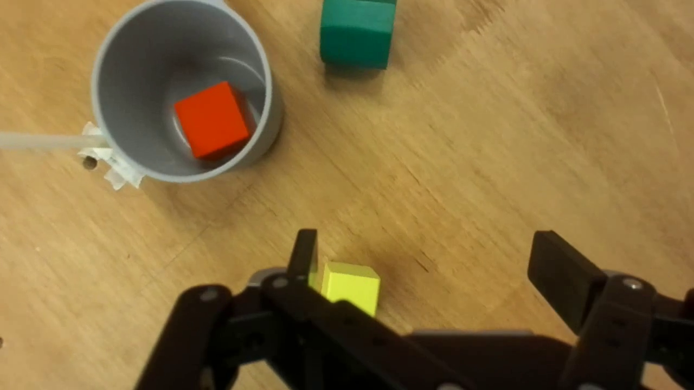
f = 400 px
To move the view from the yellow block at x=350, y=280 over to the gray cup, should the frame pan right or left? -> left
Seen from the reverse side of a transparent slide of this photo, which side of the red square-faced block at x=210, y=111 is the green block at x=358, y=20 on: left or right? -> left
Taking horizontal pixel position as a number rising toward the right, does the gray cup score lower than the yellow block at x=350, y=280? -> yes
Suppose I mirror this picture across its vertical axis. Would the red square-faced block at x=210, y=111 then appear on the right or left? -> right
